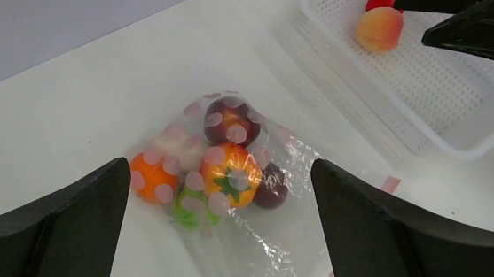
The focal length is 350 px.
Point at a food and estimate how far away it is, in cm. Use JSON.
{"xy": [379, 28], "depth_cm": 56.9}
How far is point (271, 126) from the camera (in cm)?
56.3
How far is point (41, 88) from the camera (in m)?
0.586
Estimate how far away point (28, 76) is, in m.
0.595
